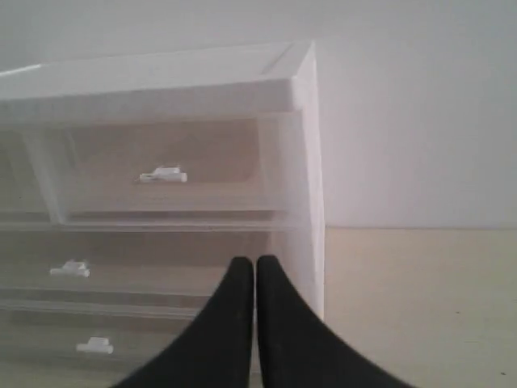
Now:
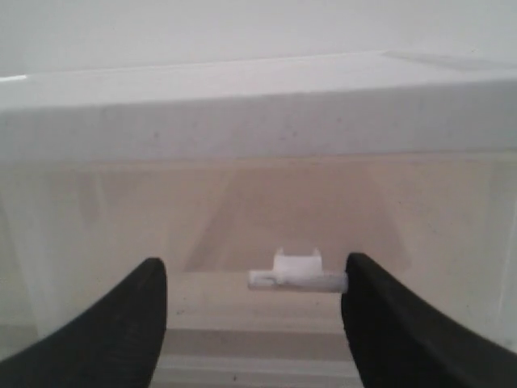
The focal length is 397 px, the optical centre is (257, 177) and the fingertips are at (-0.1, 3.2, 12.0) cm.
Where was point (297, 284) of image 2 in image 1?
[162, 178]
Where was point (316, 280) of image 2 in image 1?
[171, 176]
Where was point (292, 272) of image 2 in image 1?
[162, 174]
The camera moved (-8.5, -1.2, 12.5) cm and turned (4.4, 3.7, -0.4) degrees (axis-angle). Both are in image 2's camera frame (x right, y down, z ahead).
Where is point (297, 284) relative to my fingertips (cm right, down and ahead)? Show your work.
Match in image 1: (162, 178)
Lens distortion: small
Without the rotation = (162, 178) rotated by (-4.4, -3.7, 0.4) degrees = (134, 208)
Shift in x = 134 − 297 = -163 px
Pixels from centre = 134 − 257 = -123 px
Depth = (focal length × move right − pixels from centre × move ahead) ÷ shift = (397 × (-8.5) − (-123) × 12.5) ÷ (-163) = (-3374.5 − (-1537.5)) ÷ (-163) = -1837 ÷ (-163) = 11.3 cm
Right of the camera = (x − centre x) × depth ÷ focal length = (297 − 257) × 11.3 ÷ 397 = 1.1 cm
Down from the camera = (y − centre y) × depth ÷ focal length = (284 − 177) × 11.3 ÷ 397 = 3.0 cm
Offset = (right, down, depth) − fingertips = (1.1, 3.0, 11.3) − (-0.1, 3.2, 12.0) = (1.2, -0.2, -0.7) cm
Is that point where the fingertips would close? yes
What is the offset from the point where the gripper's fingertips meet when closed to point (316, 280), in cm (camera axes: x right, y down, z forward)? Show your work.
Match in image 1: (171, 176)
Lens distortion: small
Without the rotation = (171, 176) rotated by (-4.4, -3.7, 0.4) degrees = (143, 206)
Shift in x = 143 − 316 = -173 px
Pixels from centre = 143 − 257 = -114 px
Depth = (focal length × move right − pixels from centre × move ahead) ÷ shift = (397 × (-8.5) − (-114) × 12.5) ÷ (-173) = (-3374.5 − (-1425)) ÷ (-173) = -1949.5 ÷ (-173) = 11.3 cm
Right of the camera = (x − centre x) × depth ÷ focal length = (316 − 257) × 11.3 ÷ 397 = 1.7 cm
Down from the camera = (y − centre y) × depth ÷ focal length = (280 − 177) × 11.3 ÷ 397 = 2.9 cm
Offset = (right, down, depth) − fingertips = (1.7, 2.9, 11.3) − (-0.1, 3.2, 12.0) = (1.8, -0.3, -0.7) cm
Is that point where the fingertips would close? yes
